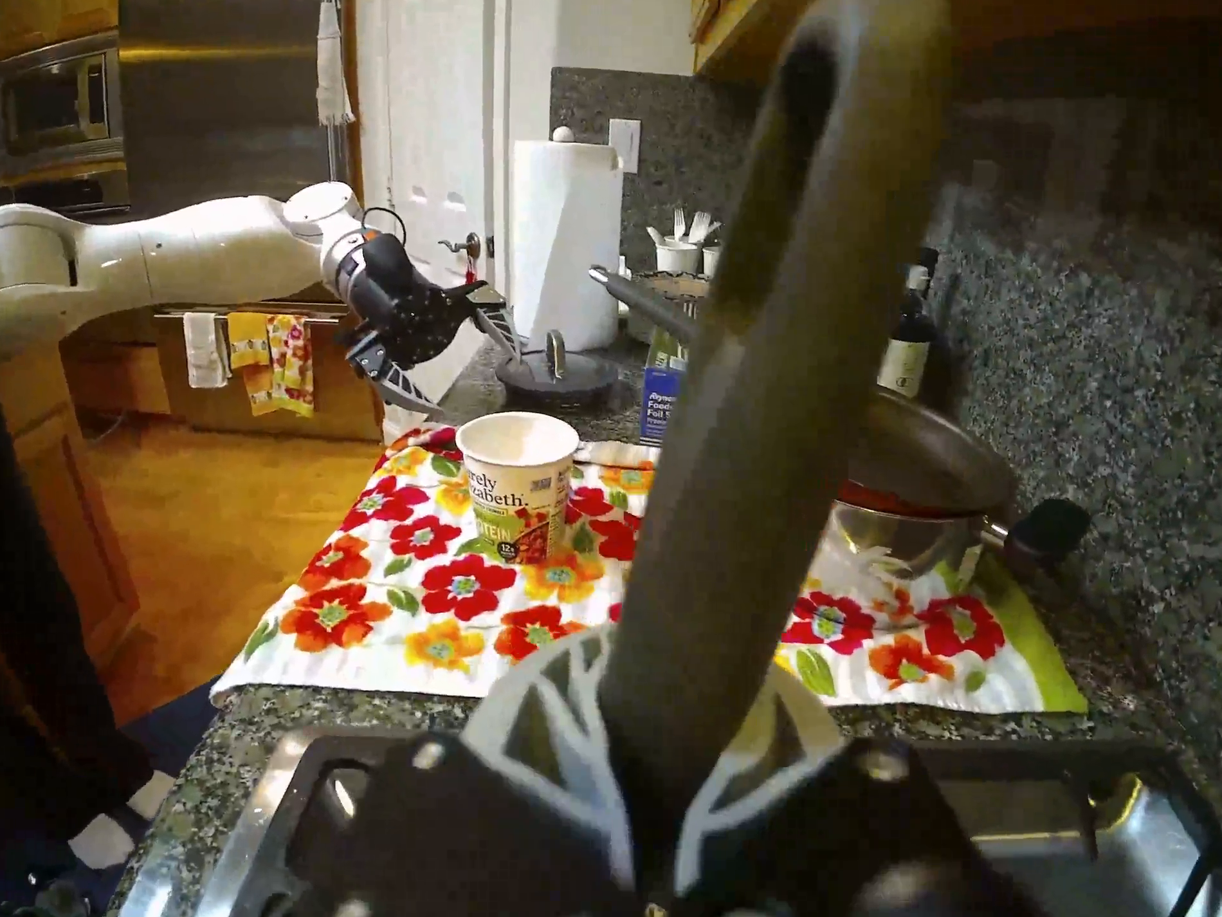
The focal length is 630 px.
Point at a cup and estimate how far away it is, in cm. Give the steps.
Position in the image: (517, 528)
Edges: (510, 411), (546, 559)
Span in pixels = √((546 − 510)² + (559 − 411)²) = 152 px
Actual span ≈ 12.1 cm
Distance = focal length × actual span / span in pixels = 630 × 12.1 / 152 = 50.2 cm
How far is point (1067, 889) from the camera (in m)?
0.26
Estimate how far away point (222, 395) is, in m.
2.35
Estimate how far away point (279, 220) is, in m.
0.57
